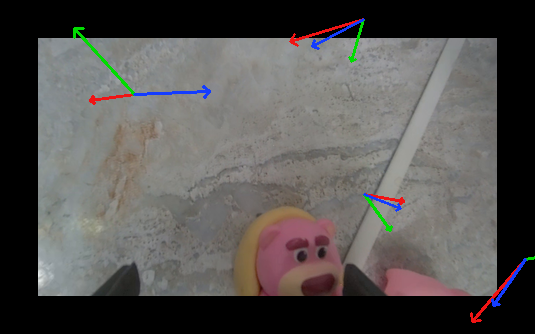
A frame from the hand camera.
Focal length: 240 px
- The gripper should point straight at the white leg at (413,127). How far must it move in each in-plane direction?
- 11.4 cm right / 2.5 cm up
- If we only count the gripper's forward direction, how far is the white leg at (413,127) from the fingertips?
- 7.8 cm
